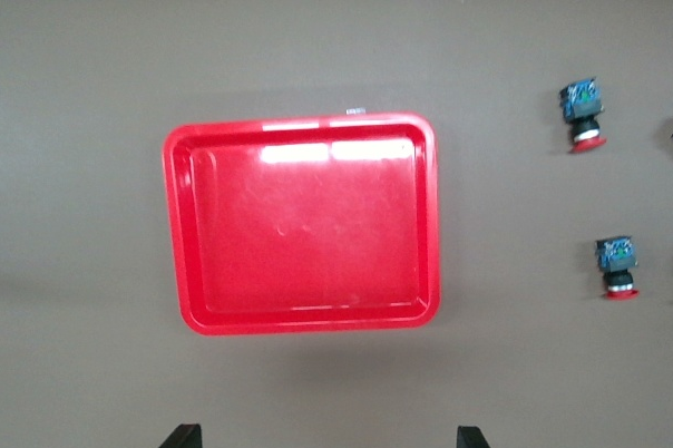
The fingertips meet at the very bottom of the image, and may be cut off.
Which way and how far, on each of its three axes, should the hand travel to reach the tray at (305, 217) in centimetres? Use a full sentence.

Measured from the fingertips in the gripper frame, the tray lies 5.8 cm to the left, 9.7 cm up and 40.5 cm forward.

